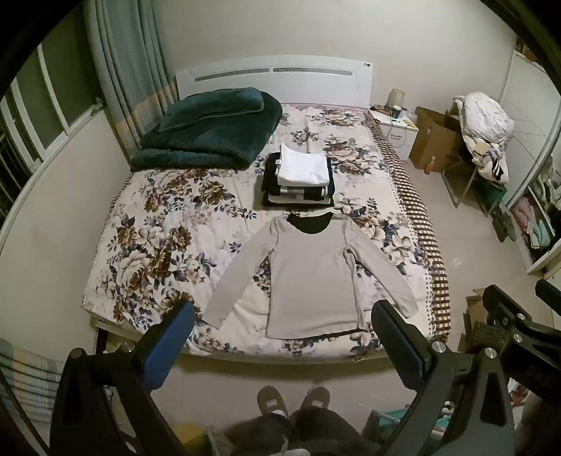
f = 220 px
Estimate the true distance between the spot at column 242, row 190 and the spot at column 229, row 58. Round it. 1.41 m
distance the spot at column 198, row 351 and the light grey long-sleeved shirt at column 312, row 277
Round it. 0.50 m
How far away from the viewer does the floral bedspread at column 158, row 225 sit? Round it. 0.88 m
